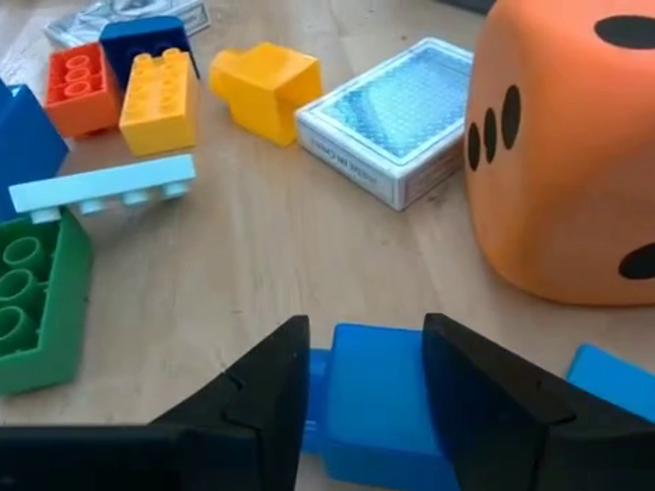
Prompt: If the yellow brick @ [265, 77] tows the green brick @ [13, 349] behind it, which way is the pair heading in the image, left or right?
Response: Right.

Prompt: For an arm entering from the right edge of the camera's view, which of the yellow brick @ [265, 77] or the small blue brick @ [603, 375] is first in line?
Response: The small blue brick.

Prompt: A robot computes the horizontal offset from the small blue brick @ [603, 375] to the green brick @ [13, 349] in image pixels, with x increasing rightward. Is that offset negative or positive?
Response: Negative.

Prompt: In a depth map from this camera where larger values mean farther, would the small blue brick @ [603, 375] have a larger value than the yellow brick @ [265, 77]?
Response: No.

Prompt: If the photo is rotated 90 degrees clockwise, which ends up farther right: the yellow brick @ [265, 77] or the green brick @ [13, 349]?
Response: The yellow brick.

